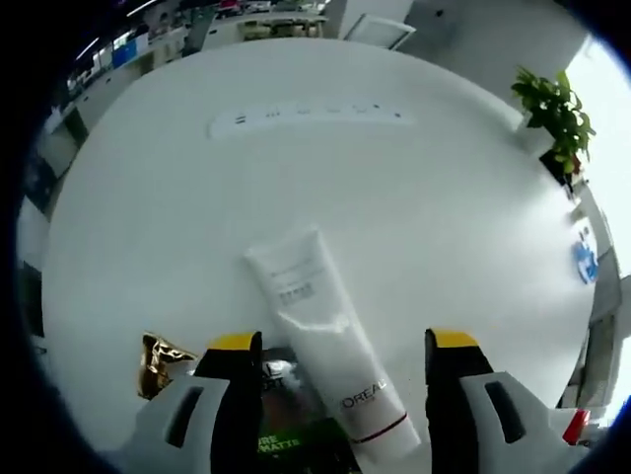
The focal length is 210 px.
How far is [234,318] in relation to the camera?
0.425ft

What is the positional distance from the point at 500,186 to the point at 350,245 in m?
0.301

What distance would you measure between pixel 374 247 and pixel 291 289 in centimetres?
7.5

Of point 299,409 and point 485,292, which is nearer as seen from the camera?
point 299,409

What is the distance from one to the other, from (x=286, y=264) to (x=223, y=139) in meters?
0.166

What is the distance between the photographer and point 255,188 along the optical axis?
17.4 cm

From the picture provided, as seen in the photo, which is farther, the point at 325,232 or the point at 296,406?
the point at 325,232

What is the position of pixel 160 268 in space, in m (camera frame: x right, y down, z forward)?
(-0.149, 0.021, 0.128)

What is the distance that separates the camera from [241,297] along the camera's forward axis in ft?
0.448

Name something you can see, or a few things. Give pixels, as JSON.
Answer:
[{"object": "crinkled gold wrapper", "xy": [158, 357]}, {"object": "glossy green-and-black sachet", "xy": [297, 444]}, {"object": "soft white tube", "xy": [326, 341]}]

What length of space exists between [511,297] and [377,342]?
18.6 cm

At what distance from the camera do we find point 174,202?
152mm

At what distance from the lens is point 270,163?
7.38 inches

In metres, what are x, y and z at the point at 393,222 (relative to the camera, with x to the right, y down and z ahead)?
(0.052, -0.019, 0.186)

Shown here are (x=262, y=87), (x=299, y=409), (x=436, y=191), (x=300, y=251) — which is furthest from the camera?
(x=262, y=87)

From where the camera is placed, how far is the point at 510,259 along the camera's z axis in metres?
0.204

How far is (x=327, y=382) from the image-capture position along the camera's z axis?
110 millimetres

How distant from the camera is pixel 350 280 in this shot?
0.515 ft
